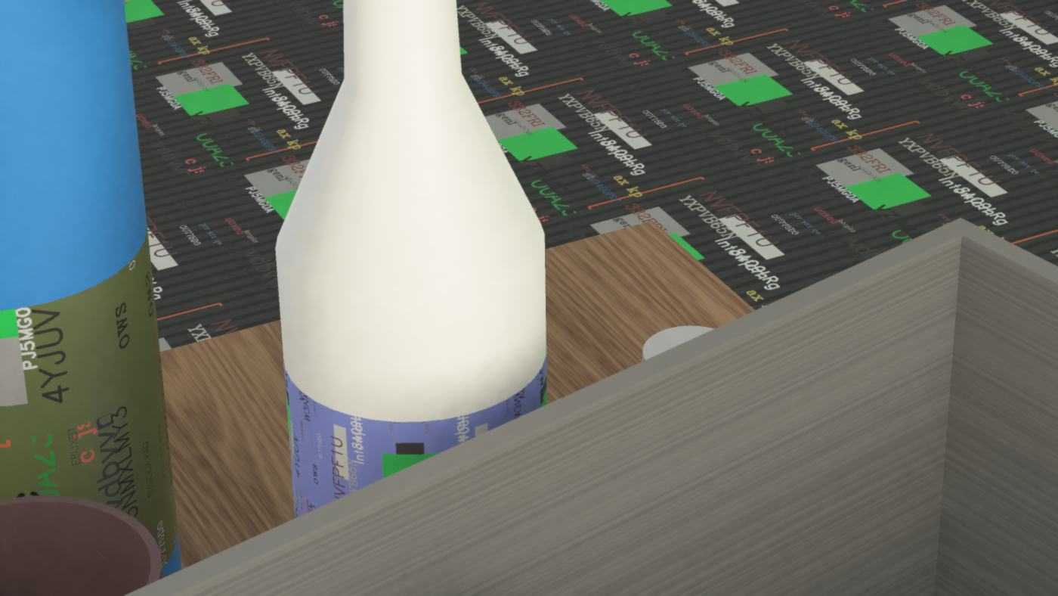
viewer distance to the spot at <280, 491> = 976 millimetres
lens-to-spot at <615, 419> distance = 719 millimetres
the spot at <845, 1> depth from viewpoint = 2841 millimetres
